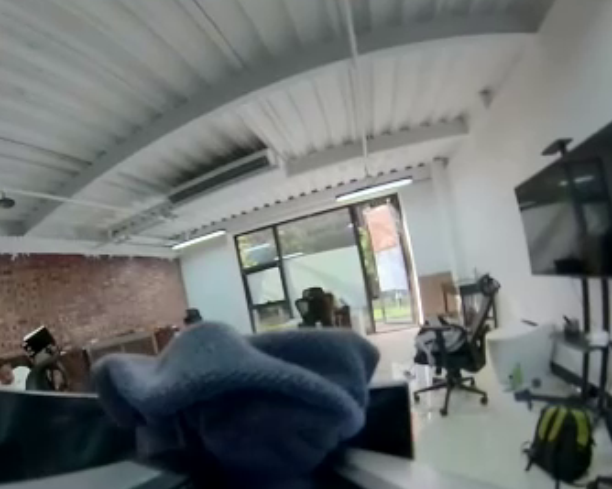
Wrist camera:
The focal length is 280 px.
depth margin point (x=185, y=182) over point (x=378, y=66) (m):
1.17
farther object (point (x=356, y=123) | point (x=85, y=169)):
point (x=356, y=123)
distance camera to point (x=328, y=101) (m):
2.65
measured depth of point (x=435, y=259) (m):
4.51
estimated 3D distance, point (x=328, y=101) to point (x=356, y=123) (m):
0.61
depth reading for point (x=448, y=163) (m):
4.29
